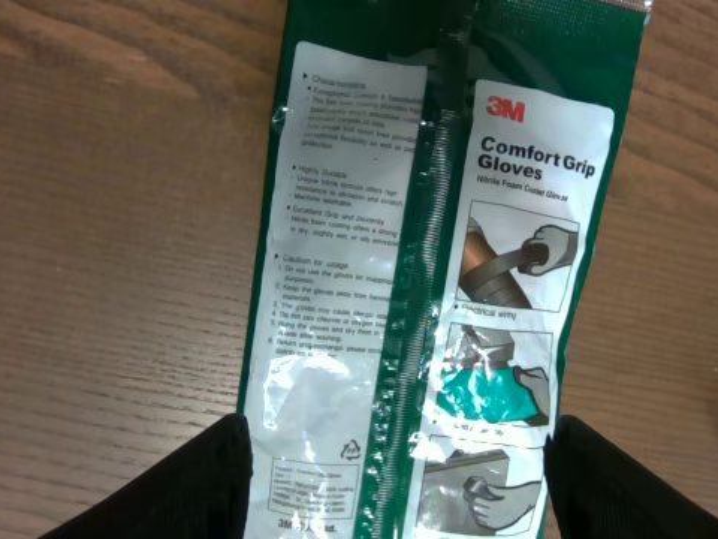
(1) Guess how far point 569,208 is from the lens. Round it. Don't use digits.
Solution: Nineteen centimetres
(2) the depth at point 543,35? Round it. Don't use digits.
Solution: Nineteen centimetres
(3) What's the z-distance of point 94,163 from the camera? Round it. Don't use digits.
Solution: Nineteen centimetres
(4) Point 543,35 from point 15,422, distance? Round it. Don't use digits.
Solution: Twenty-six centimetres
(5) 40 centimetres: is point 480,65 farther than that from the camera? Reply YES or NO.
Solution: NO
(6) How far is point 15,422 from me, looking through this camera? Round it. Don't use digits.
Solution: Twenty centimetres
